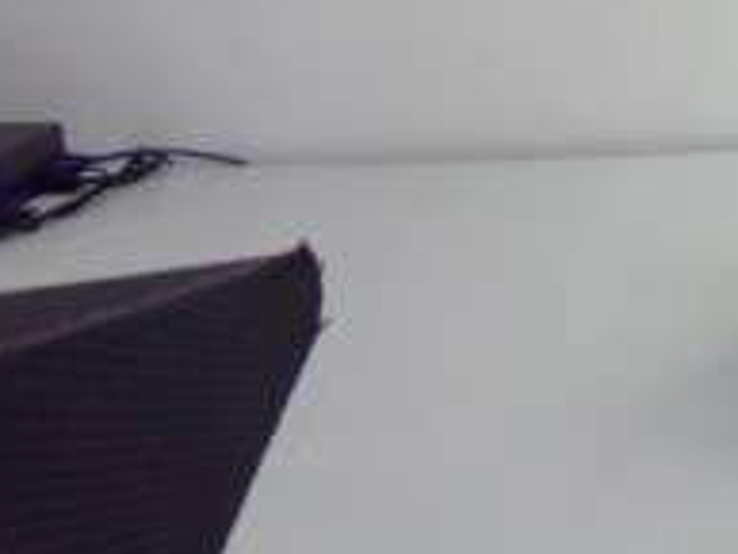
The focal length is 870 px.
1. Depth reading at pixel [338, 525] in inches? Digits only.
14.6
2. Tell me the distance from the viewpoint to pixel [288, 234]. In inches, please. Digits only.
26.9
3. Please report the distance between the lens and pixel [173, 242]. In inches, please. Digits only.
27.4
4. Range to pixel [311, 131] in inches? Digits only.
33.5
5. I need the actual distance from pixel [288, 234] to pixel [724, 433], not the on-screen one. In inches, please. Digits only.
15.4
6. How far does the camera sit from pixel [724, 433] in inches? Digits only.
15.1
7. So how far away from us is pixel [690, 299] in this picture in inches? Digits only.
20.0
